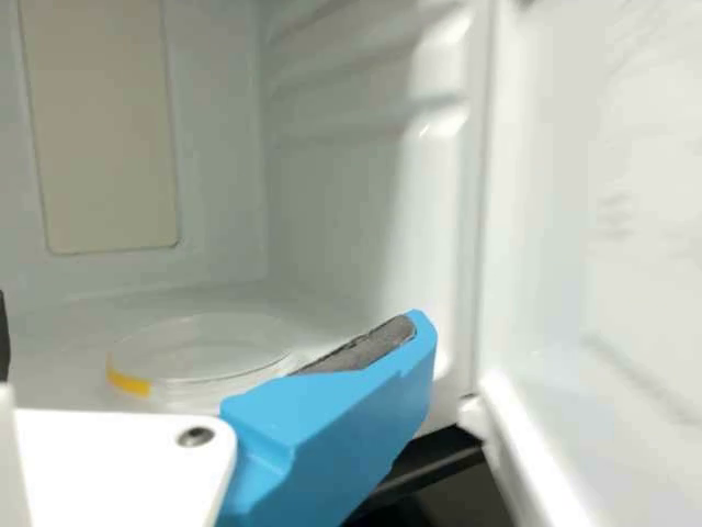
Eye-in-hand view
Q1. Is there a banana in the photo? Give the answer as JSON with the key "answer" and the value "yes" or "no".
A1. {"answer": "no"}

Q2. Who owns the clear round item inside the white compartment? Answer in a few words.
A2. Can't tell from the photo.

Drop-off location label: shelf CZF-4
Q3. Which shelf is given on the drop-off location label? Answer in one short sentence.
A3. The label gives shelf CZF-4.

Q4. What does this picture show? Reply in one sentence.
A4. A blue gripper finger with a grey pad is in front of an open white compartment that looks like a microwave, with a clear round dish inside.

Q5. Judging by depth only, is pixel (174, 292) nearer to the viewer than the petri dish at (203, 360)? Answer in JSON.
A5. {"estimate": false}

